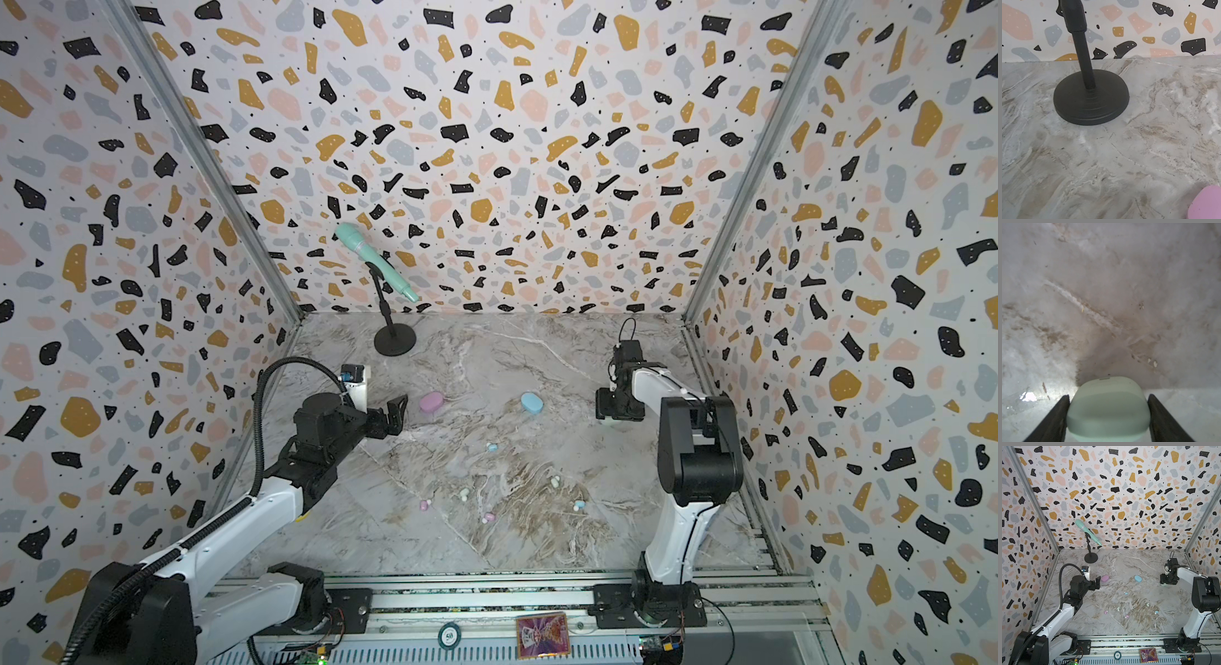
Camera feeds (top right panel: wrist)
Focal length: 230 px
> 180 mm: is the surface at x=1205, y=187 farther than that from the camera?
Yes.
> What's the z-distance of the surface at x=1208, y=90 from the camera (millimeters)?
399 mm.
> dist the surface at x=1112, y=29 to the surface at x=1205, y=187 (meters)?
0.345 m.
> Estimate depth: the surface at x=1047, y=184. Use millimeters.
315 mm.
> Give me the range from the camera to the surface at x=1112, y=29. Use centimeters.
48.8 cm.
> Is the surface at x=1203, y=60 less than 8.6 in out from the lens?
No.
